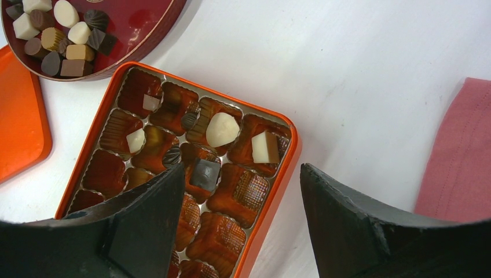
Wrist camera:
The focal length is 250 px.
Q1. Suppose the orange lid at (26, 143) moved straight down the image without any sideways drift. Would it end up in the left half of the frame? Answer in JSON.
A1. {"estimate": "yes"}

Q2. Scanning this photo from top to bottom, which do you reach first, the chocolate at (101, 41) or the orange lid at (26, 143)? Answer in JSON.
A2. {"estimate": "the chocolate"}

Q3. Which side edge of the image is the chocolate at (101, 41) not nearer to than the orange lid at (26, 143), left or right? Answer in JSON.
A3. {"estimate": "left"}

